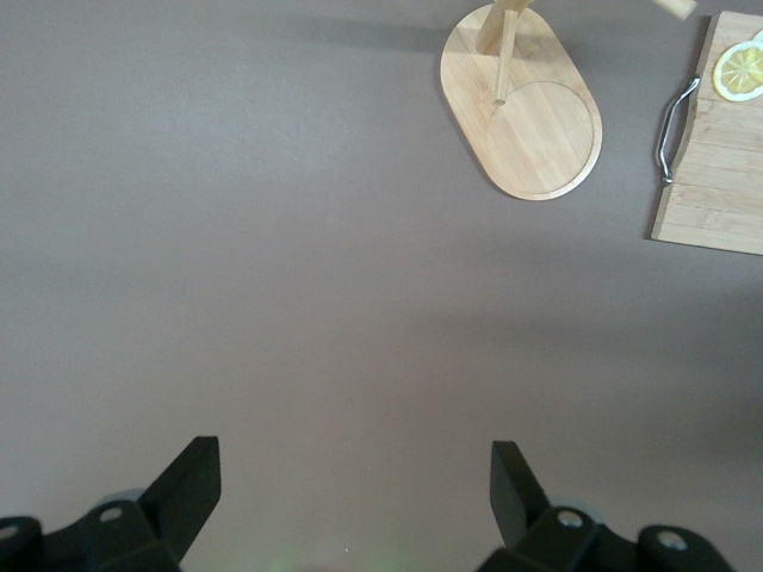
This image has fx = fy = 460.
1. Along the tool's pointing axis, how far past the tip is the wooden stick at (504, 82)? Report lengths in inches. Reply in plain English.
To be level with the wooden stick at (504, 82), the gripper must still advance 8.5 in.
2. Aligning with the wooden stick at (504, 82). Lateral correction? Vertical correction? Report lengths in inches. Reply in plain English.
The gripper is lined up with the wooden stick at (504, 82) once it moves 4.1 in to the right and 8.2 in up.
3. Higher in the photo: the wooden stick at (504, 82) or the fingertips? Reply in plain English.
The wooden stick at (504, 82) is higher in the photo.
